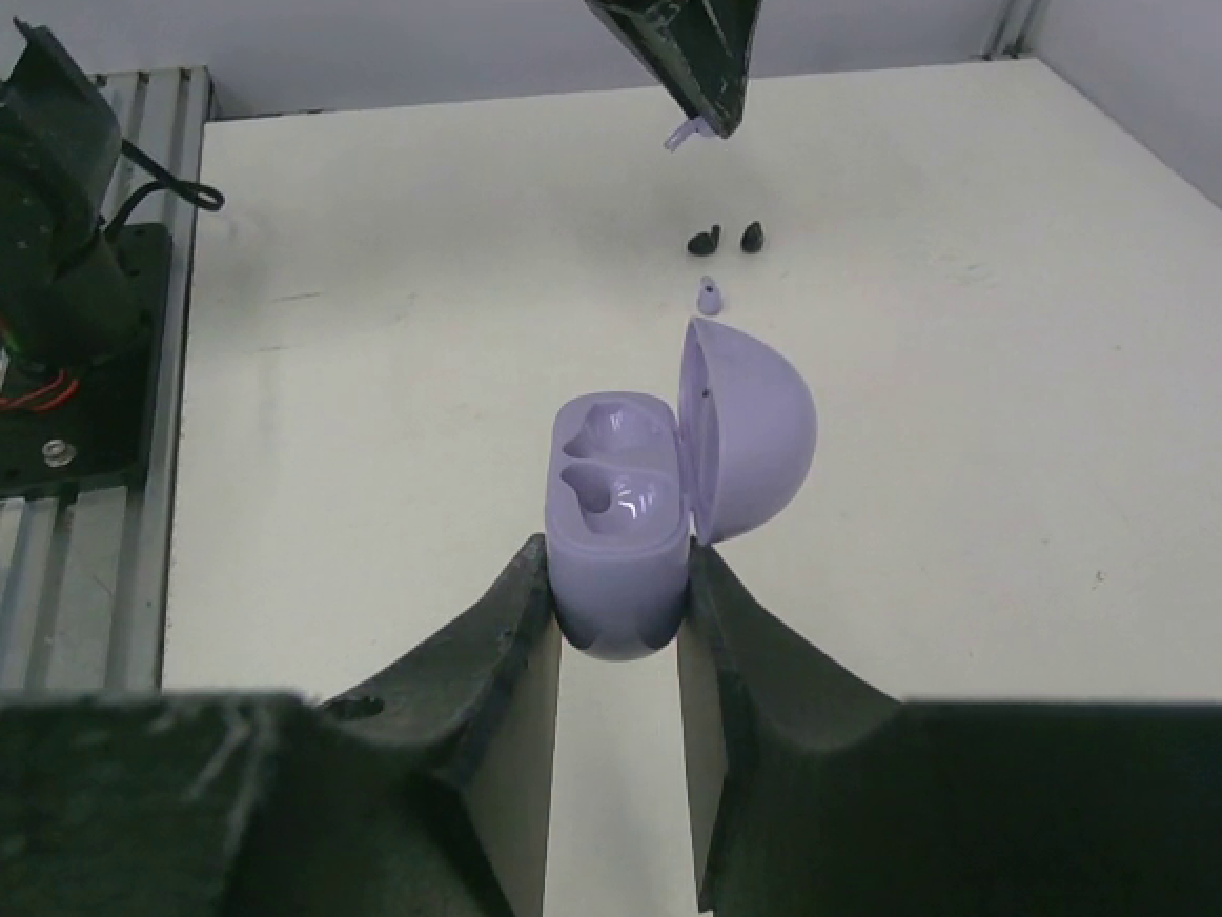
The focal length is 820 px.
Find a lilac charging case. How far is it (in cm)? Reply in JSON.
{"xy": [634, 478], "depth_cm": 12.3}
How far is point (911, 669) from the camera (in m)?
0.35
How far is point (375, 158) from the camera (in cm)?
56.3
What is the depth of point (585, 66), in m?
0.71
